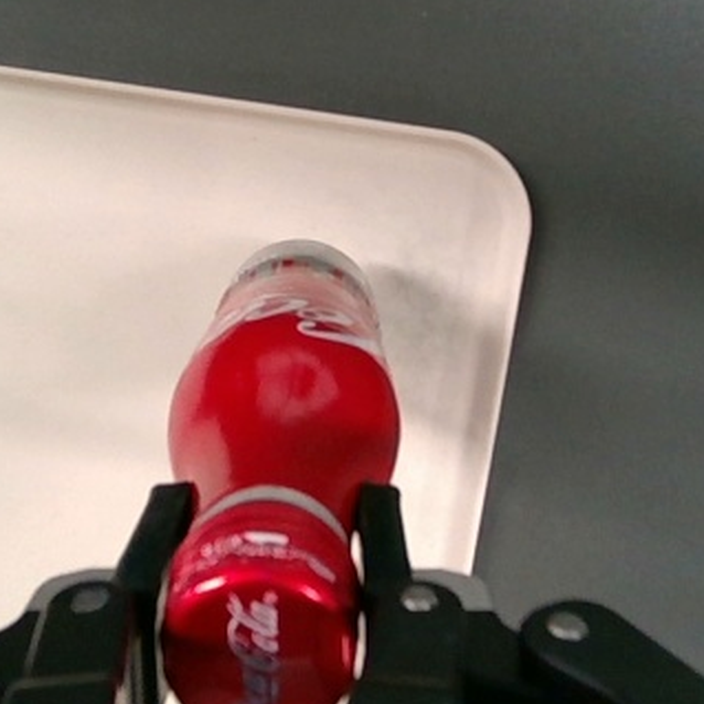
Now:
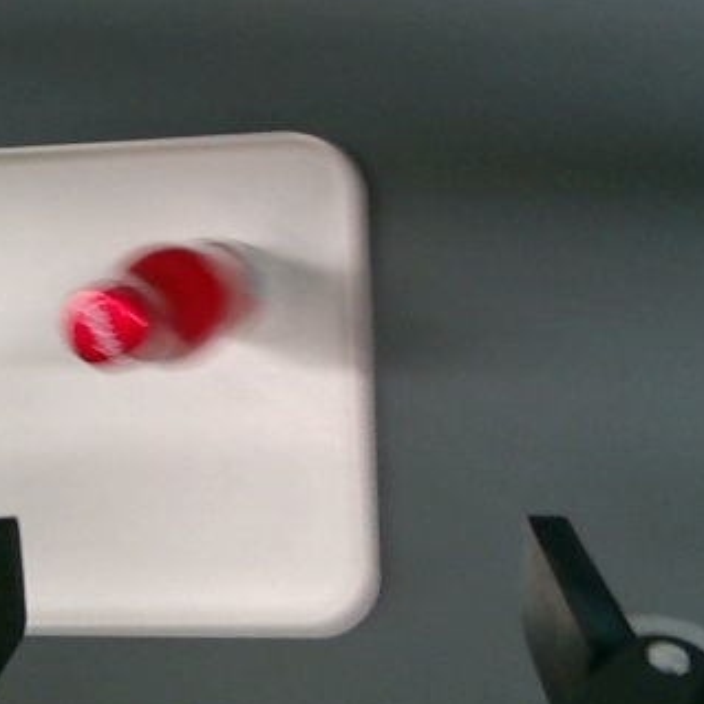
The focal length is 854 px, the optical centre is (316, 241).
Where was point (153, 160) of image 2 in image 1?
[261, 128]
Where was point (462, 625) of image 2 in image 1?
out of view
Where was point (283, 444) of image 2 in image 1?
hidden
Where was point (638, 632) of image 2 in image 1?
on the gripper
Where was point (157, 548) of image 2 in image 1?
hidden
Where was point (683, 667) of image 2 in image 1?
on the gripper
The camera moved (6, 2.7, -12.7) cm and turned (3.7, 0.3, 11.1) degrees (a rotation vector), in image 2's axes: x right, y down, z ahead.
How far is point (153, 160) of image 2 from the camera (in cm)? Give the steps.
Same point in image 1: (261, 128)
Lens distortion: small
Without the rotation = (261, 128) rotated by (-3.7, -0.3, -11.1) degrees = (242, 196)
Disparity in x = 242 - 153 = 89 px
Pixels from centre = 242 - 316 = -74 px
Depth = (focal length · move right - pixels from centre · move ahead) / disparity = (854 · 6 - (-74) · (-12.7)) / 89 = (5124 - 939.8) / 89 = 4184.2 / 89 = 47.0 cm
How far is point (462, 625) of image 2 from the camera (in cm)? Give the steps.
Same point in image 1: out of view, so can't triangulate
Depth by eye ≈ 46.2 cm
